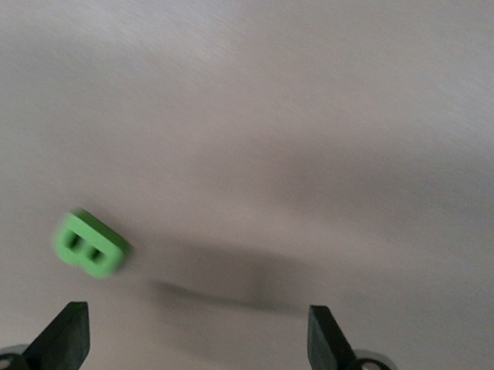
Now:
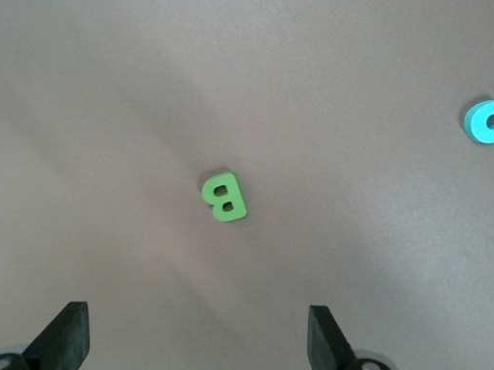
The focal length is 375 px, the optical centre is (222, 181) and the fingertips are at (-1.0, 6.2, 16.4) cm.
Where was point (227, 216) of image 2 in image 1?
[103, 268]
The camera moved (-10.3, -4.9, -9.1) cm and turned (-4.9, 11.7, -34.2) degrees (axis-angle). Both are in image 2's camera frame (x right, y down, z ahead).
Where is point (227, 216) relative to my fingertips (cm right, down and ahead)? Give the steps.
In image 1: (103, 268)
Lens distortion: small
With the camera's turn undone = (103, 268) rotated by (4.9, -11.7, 34.2) degrees = (-5, 131)
Shift in x = -5 - 227 = -232 px
Pixels from centre = -5 - 222 = -227 px
Depth = (focal length * move right - pixels from centre * move ahead) / shift = (375 * (-10.3) - (-227) * (-9.1)) / (-232) = (-3862.5 - 2065.7) / (-232) = -5928.2 / (-232) = 25.6 cm
Right of the camera = (x - centre x) * depth / focal length = (227 - 222) * 25.6 / 375 = 0.3 cm
Down from the camera = (y - centre y) * depth / focal length = (216 - 181) * 25.6 / 375 = 2.4 cm
Offset = (right, down, depth) - fingertips = (0.3, 2.4, 25.6) - (-1.0, 6.2, 16.4) = (1.3, -3.8, 9.2) cm
Is that point where the fingertips would close? no
